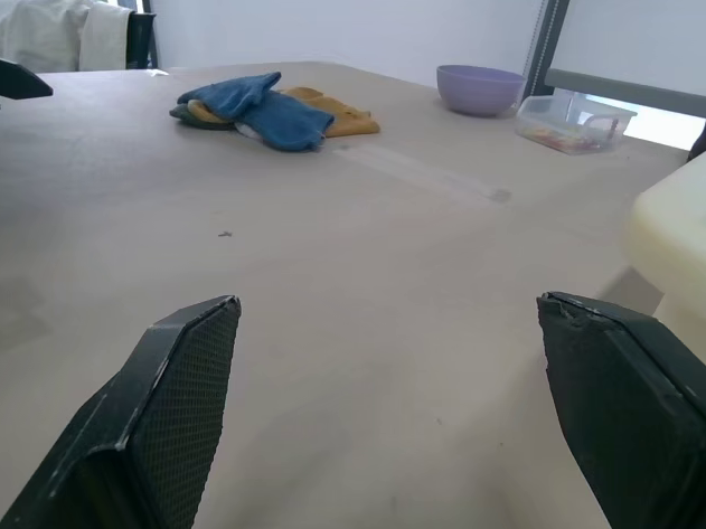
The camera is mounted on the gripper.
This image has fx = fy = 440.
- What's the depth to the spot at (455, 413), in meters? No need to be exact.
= 0.17
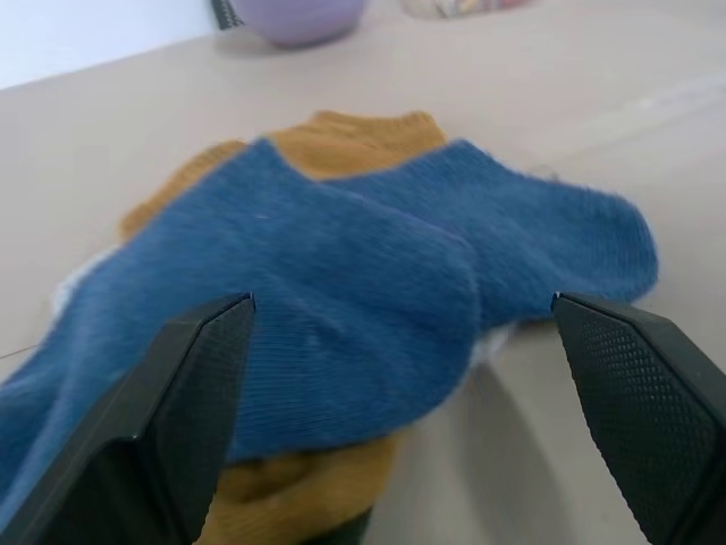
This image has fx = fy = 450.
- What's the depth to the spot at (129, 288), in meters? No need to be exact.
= 0.12
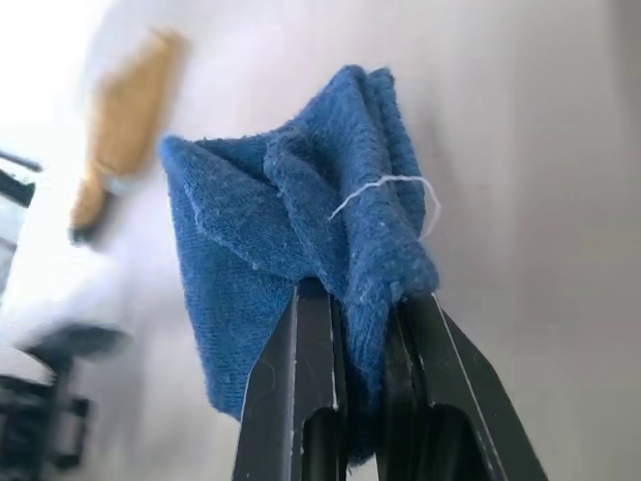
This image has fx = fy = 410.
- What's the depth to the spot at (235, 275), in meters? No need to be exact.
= 0.11
